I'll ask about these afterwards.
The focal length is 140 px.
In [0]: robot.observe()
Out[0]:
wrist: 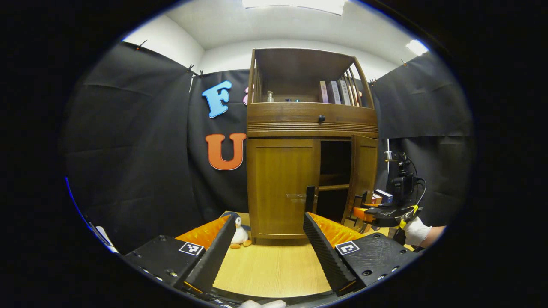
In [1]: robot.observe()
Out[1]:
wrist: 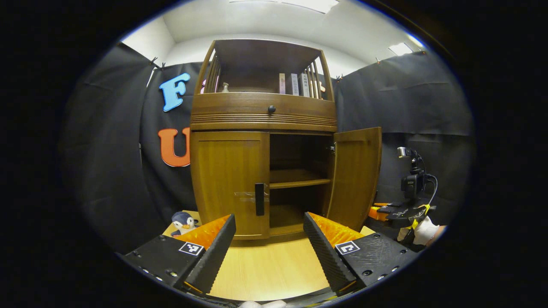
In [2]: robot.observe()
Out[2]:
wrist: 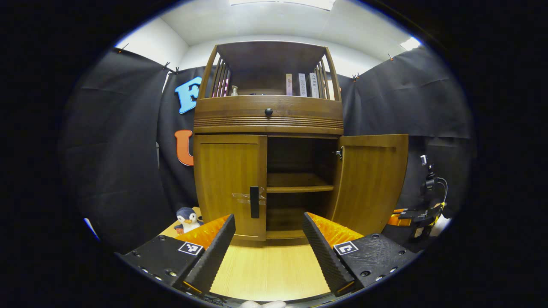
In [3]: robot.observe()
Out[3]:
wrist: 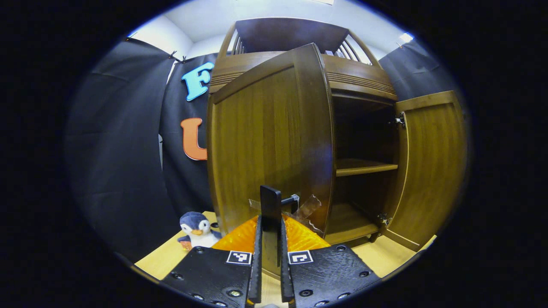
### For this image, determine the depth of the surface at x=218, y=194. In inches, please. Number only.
11.0

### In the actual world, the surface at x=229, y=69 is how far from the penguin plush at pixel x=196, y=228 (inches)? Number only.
19.1

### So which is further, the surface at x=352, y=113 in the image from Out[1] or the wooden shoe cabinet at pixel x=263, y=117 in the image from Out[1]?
surface at x=352, y=113 in the image from Out[1]

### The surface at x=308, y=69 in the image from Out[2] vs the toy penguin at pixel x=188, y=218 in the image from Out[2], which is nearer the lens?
toy penguin at pixel x=188, y=218 in the image from Out[2]

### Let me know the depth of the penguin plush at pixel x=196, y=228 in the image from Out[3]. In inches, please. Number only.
11.6

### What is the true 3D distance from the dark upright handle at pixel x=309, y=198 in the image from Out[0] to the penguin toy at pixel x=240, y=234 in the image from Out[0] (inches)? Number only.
14.5

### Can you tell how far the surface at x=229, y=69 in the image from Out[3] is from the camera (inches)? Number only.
10.0

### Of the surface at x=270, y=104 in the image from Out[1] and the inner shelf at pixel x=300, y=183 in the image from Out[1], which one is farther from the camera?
inner shelf at pixel x=300, y=183 in the image from Out[1]

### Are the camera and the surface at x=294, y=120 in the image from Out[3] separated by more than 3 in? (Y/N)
Y

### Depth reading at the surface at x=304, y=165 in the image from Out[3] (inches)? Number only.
5.7

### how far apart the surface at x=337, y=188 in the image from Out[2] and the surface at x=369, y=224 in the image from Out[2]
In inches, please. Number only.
7.7

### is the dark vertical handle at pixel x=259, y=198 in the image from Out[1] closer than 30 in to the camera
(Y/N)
Y

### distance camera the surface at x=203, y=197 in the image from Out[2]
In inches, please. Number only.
17.0

